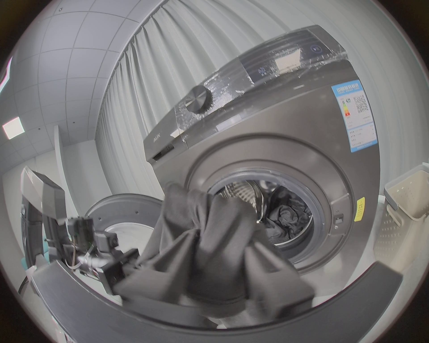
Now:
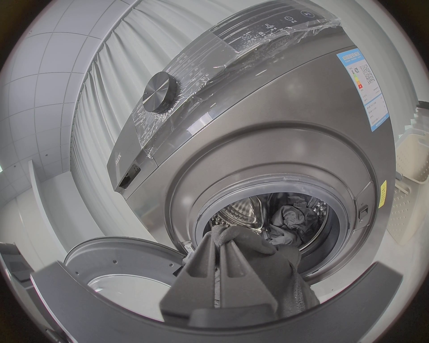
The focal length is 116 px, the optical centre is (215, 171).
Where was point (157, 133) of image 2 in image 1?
[192, 126]
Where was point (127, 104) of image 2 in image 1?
[161, 88]
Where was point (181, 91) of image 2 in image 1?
[213, 102]
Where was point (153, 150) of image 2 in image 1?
[187, 137]
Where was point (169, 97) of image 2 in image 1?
[204, 104]
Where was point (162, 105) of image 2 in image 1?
[199, 109]
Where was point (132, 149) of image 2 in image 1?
[170, 133]
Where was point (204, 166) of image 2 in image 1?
[219, 154]
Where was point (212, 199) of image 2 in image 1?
[220, 177]
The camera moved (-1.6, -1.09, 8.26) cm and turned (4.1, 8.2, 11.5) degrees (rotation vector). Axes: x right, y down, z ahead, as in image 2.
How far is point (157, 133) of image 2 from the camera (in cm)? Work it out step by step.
Same point in image 1: (192, 126)
Lens distortion: too large to triangulate
Depth ≈ 15.8 cm
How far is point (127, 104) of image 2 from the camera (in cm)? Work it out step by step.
Same point in image 1: (161, 88)
Lens distortion: too large to triangulate
Depth ≈ 75.2 cm
